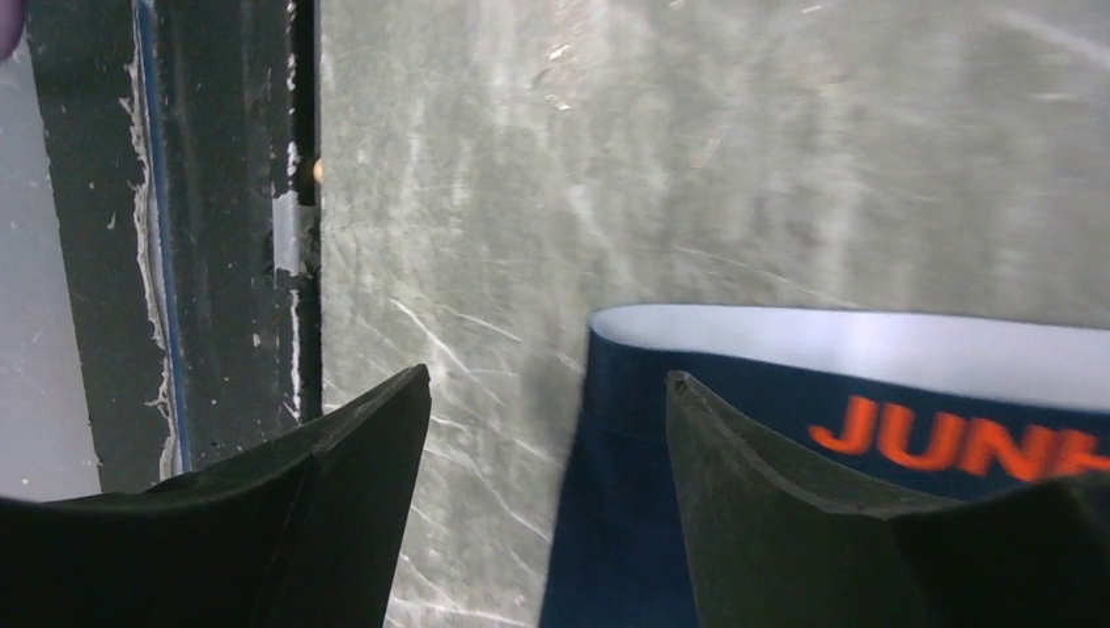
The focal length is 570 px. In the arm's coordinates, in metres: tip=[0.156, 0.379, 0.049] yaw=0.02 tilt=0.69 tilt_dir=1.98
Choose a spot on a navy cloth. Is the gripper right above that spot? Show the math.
Navy cloth: pixel (618, 575)
Where the gripper would land: (581, 343)
Gap right in the image ≈ 0.014 m
Gap up in the image ≈ -0.081 m
Image right, in the arm's axes = (cos(yaw), sin(yaw)) = (cos(0.02), sin(0.02)) = (1.000, 0.020)
Image up, in the arm's axes = (-sin(yaw), cos(yaw)) = (-0.020, 1.000)
Move = gap right × image right + gap up × image up = 0.014 × (1.000, 0.020) + (-0.081) × (-0.020, 1.000) = (0.016, -0.081) m
Goal = tip + move = (0.156, 0.379) + (0.016, -0.081) = (0.172, 0.298) m
Length of the move = √(0.016² + (-0.081)²) = 0.083 m
Lined up (within 0.02 m)? 0.083 ≥ 0.02, so no
